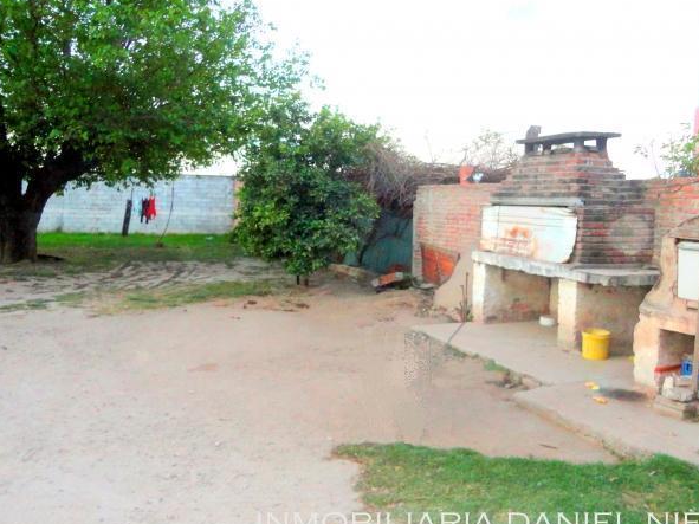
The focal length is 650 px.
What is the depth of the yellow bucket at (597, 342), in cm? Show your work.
Edge pixels: (595, 328), (595, 360)
True span ≈ 33.3 cm
Span in pixels = 360 - 328 = 32 px
Depth = focal length * true span / span in pixels = 650 * 33.3 / 32 = 676.4 cm
